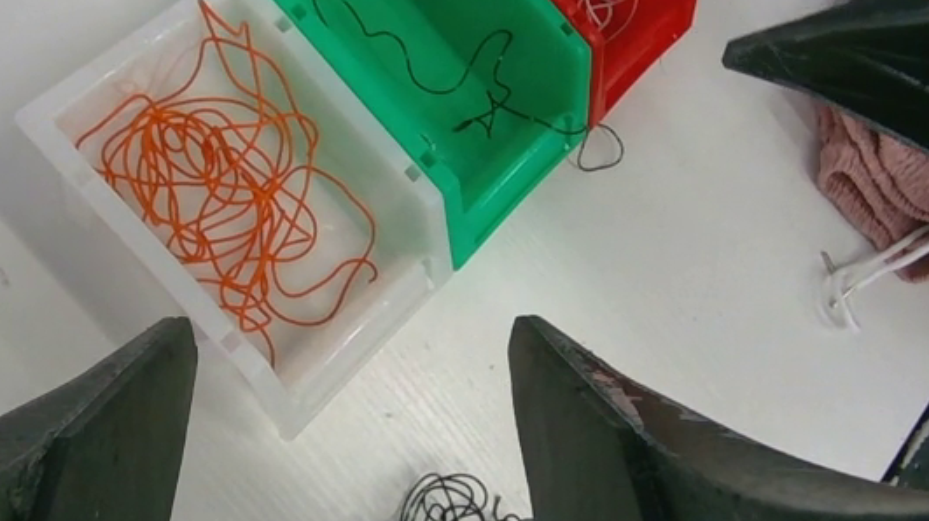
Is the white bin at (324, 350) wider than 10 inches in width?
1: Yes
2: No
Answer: 2
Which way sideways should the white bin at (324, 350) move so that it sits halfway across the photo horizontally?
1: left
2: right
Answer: 2
